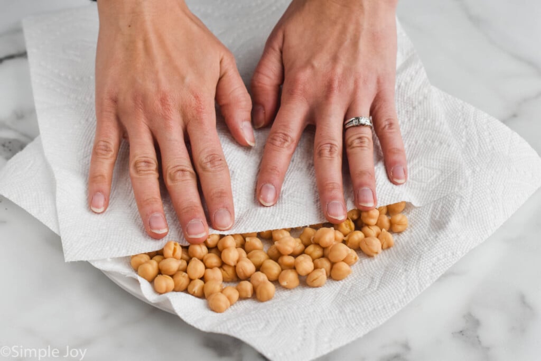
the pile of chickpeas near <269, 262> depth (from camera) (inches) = 25
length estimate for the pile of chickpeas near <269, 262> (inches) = 7
